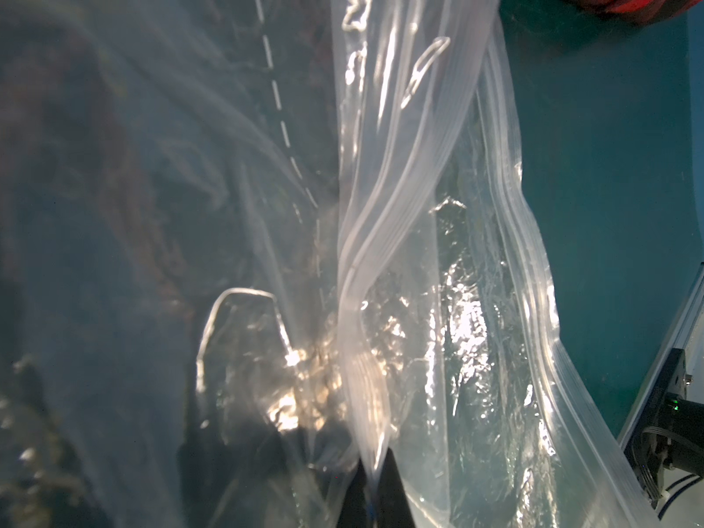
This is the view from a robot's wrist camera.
**How do point (101, 241) and point (256, 481) compare, which is closer to the camera? Format: JSON**
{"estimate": "point (101, 241)"}

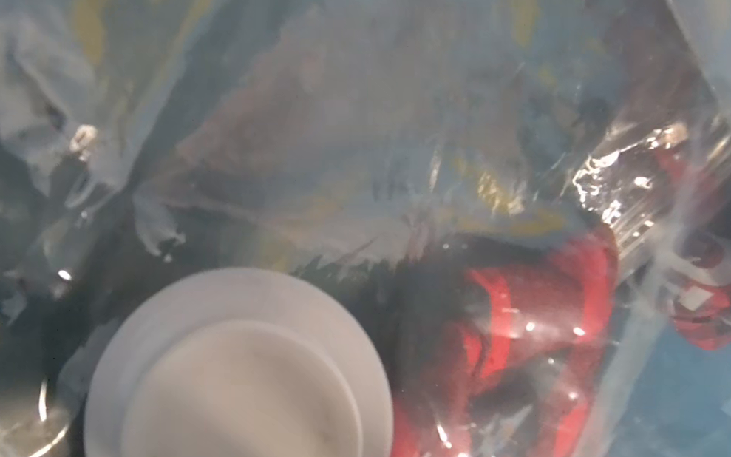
**How do point (75, 374) and point (413, 42) compare, which is closer to the camera? Format: JSON**
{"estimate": "point (75, 374)"}

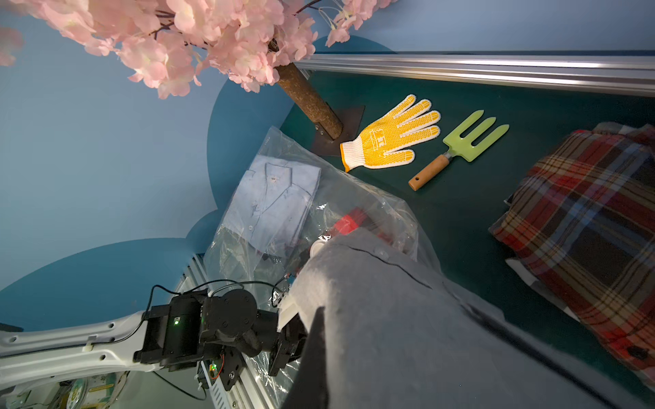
**How do point (467, 94) and the multicolour plaid shirt at (584, 230) compare, which is closer to the camera? Format: JSON**
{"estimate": "multicolour plaid shirt at (584, 230)"}

